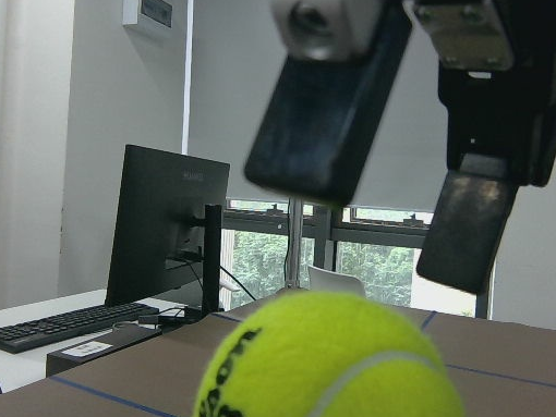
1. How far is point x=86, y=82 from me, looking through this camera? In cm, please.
I'd say 225.9 centimeters.
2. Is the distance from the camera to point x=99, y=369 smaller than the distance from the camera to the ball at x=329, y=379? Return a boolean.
false
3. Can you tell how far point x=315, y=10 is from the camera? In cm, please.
8.5 centimeters from the camera.
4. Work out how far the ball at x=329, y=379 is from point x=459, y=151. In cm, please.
They're about 8.9 centimeters apart.
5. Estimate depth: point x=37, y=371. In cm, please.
Approximately 97.8 centimeters.
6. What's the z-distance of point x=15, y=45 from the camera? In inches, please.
It's 89.2 inches away.
